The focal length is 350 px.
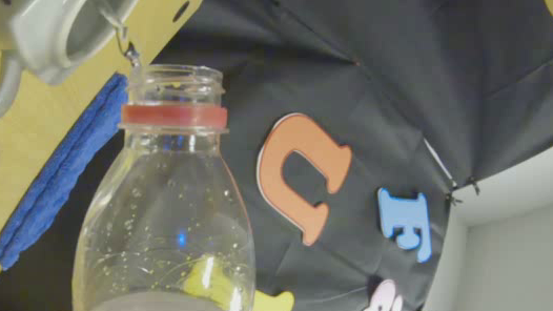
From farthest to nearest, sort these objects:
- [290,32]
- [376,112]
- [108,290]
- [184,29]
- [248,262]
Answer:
[376,112], [290,32], [184,29], [248,262], [108,290]

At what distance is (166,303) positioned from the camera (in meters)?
0.084

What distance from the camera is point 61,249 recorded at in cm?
49.1

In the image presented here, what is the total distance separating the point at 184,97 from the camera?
3.77 inches

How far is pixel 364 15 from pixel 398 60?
0.202m

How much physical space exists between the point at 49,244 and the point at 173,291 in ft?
1.820

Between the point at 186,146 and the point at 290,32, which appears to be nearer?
the point at 186,146

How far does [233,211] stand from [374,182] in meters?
1.013

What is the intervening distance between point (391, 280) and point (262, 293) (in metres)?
0.543

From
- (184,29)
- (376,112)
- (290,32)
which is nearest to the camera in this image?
(184,29)

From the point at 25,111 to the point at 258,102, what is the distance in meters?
0.606

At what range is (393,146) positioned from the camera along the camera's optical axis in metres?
1.144

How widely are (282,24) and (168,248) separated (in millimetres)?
926

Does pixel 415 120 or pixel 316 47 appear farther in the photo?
pixel 415 120

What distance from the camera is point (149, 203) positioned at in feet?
0.294

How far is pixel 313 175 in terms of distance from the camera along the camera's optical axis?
0.877 m

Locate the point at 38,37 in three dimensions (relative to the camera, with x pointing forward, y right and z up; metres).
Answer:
(0.074, -0.065, 0.041)

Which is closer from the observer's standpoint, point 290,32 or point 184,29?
point 184,29

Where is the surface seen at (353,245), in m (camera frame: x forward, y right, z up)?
(0.930, 0.234, -0.280)

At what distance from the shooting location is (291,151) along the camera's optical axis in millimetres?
846

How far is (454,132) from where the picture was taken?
49.14 inches

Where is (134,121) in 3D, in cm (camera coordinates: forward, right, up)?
(9.3, -4.1, 1.2)

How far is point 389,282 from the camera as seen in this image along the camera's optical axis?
3.330ft
